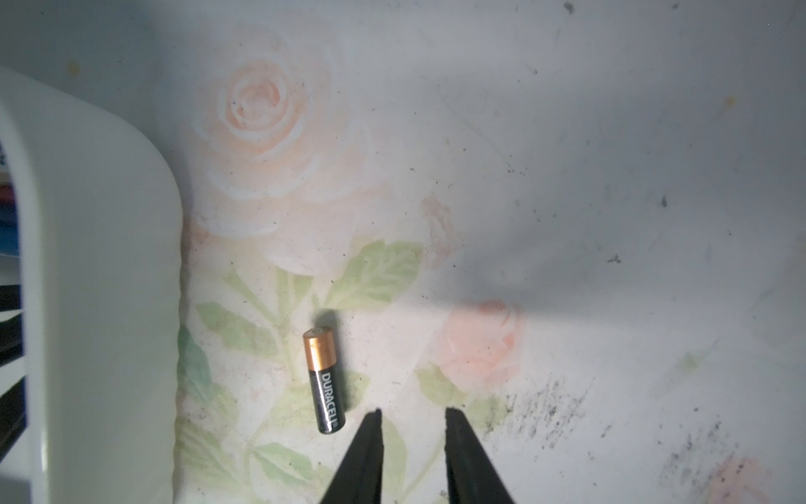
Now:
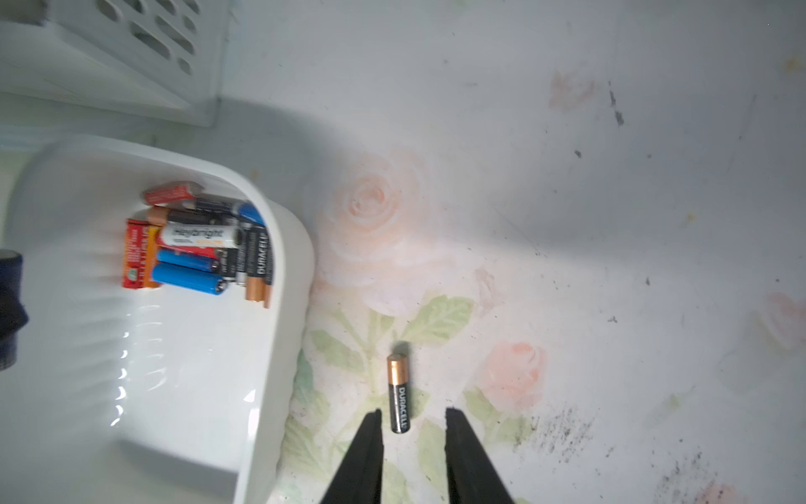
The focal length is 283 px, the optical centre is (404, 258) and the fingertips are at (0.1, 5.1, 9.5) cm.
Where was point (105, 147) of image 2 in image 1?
out of view
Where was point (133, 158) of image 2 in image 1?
out of view
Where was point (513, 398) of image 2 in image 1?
[481, 374]
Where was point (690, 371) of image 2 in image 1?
[713, 322]
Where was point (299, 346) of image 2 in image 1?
[177, 327]
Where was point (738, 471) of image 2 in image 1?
[763, 440]
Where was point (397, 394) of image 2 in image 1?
[321, 382]
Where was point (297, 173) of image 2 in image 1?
[141, 65]
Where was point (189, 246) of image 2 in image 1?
out of view
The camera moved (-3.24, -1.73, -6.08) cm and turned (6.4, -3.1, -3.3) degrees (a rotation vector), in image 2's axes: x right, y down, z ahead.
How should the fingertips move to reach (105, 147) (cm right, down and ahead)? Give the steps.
Same point in image 1: out of view, so can't triangulate
Depth by eye ≈ 14.8 cm
Right of the camera ≈ -15.7 cm
Down from the camera ≈ -5.4 cm
From the fingertips = (right, down, depth) - fingertips = (-15.7, -5.4, 14.8) - (0.1, 5.1, 9.5) = (-15.8, -10.5, 5.3) cm
Between the fingers? no
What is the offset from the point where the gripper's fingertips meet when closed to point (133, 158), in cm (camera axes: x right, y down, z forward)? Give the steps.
Same point in image 1: out of view, so can't triangulate
Depth by eye ≈ 15.4 cm
Right of the camera ≈ -14.8 cm
Down from the camera ≈ -5.1 cm
From the fingertips = (right, down, depth) - fingertips = (-14.8, -5.1, 15.4) - (0.1, 5.1, 9.5) = (-14.9, -10.2, 5.9) cm
Between the fingers? no
